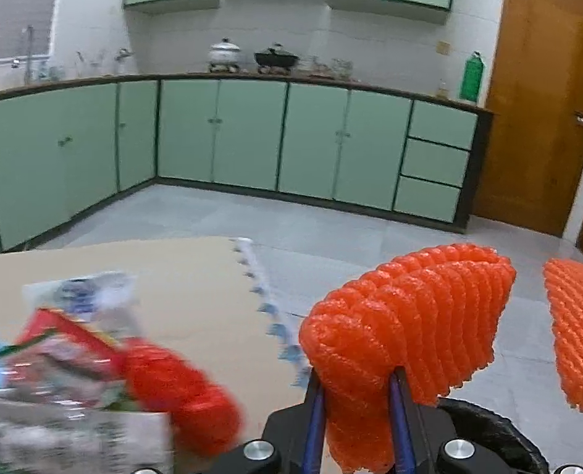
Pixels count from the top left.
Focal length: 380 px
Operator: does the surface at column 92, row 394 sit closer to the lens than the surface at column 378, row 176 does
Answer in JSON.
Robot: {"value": true}
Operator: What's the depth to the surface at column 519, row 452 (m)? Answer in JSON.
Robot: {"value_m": 0.43}
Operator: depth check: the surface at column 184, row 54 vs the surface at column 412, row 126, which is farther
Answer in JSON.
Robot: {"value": "surface at column 184, row 54"}
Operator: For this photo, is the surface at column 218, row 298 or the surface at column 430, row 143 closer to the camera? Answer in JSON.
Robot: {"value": "surface at column 218, row 298"}
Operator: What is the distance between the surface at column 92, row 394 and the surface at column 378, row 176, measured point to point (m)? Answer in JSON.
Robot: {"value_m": 2.11}
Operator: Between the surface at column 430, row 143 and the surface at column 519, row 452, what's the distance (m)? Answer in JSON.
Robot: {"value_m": 1.83}
